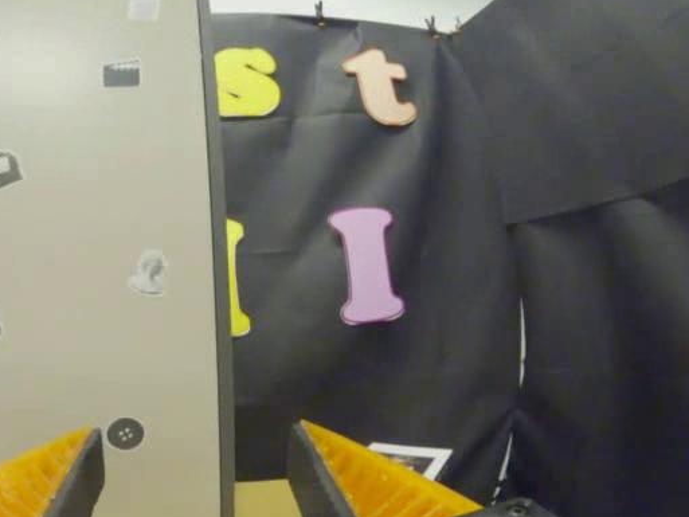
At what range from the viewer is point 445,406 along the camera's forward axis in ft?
3.597

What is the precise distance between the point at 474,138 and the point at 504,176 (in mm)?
153

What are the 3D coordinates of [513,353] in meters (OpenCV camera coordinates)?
(0.499, 0.287, 1.139)

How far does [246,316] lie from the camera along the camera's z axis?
1013 millimetres

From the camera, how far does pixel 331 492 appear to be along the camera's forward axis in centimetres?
10.4

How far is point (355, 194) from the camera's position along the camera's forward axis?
112.1 cm

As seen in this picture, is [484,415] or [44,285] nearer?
[44,285]

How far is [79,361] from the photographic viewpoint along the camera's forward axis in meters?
0.354

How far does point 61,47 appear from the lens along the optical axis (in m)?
0.374

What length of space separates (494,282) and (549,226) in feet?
0.767

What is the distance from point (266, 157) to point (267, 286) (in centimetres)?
38.5

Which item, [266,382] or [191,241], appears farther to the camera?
[266,382]

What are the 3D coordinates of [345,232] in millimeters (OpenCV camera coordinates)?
(5, -72, 1088)

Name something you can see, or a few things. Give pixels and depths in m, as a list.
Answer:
- cabinet door (63, 269): 0.356 m

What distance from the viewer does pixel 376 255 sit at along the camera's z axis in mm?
1090

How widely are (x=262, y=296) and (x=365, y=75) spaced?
31.22 inches

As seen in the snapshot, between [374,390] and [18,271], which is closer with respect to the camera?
[18,271]

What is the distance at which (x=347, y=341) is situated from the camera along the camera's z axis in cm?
105.8
